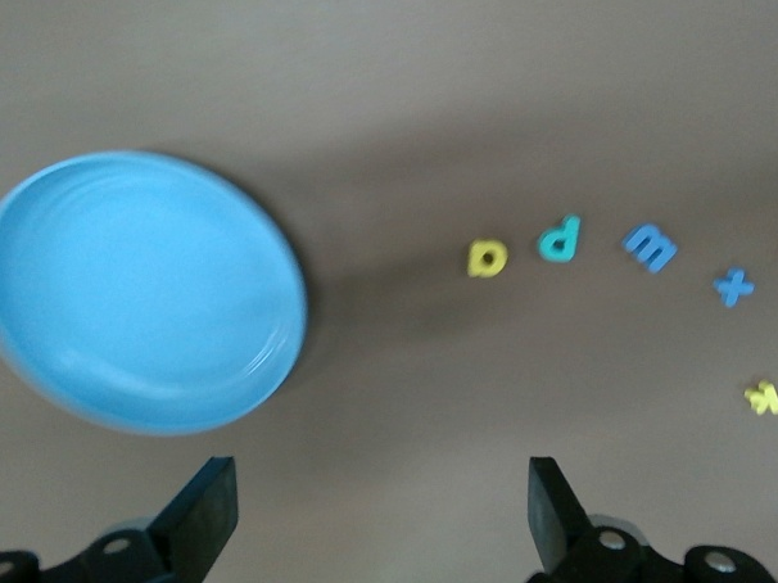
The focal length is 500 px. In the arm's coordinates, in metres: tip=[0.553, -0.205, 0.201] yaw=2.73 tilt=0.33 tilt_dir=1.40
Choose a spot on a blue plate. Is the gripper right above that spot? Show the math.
Blue plate: pixel (155, 313)
Going straight down, the gripper lands at: (374, 255)
Error right in the image ≈ -0.152 m
Error up in the image ≈ -0.030 m
Image right, in the arm's axes = (cos(yaw), sin(yaw)) = (cos(2.73), sin(2.73)) = (-0.916, 0.400)
Image up, in the arm's axes = (-sin(yaw), cos(yaw)) = (-0.400, -0.916)
Move = error right × image right + error up × image up = -0.152 × (-0.916, 0.400) + (-0.030) × (-0.400, -0.916) = (0.151, -0.033) m
Target = tip + move = (0.553, -0.205) + (0.151, -0.033) = (0.704, -0.238) m
Distance to move = √(0.151² + (-0.033)²) = 0.155 m
Lined up (within 0.02 m)? 0.155 ≥ 0.02, so no
